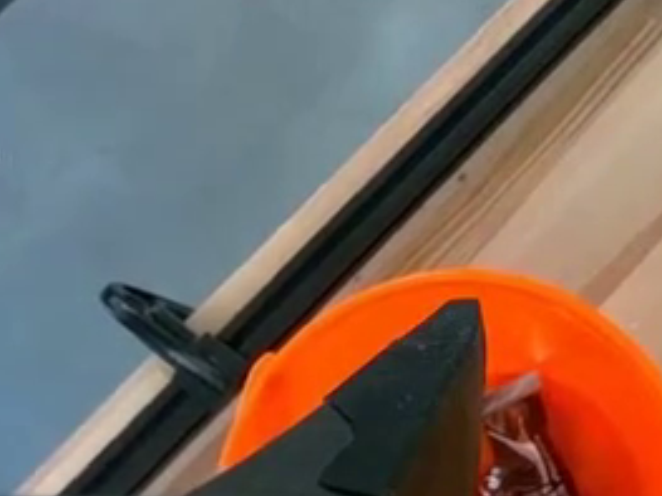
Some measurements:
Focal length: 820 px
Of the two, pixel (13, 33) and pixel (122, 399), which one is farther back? Pixel (13, 33).
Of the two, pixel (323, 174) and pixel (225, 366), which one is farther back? Pixel (323, 174).
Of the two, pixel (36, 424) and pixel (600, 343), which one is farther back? Pixel (36, 424).
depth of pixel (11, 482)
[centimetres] 147 cm.
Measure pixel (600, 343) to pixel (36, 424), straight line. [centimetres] 138 cm.
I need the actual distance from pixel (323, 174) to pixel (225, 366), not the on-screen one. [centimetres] 105 cm.
